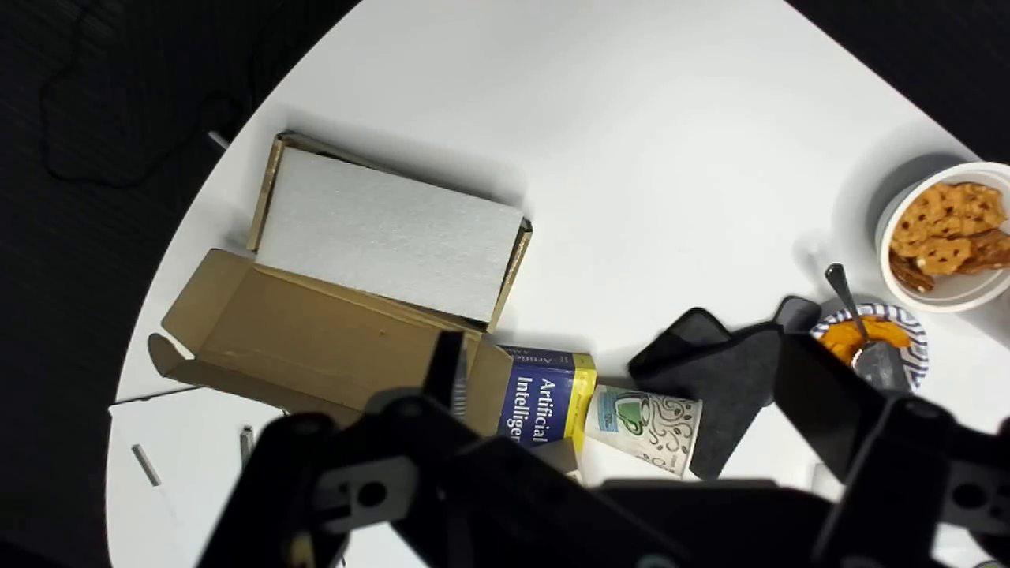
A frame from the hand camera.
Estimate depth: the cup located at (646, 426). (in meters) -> about 0.612 meters
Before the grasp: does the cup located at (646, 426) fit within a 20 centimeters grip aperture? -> yes
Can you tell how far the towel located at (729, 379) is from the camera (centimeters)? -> about 65.3 centimeters
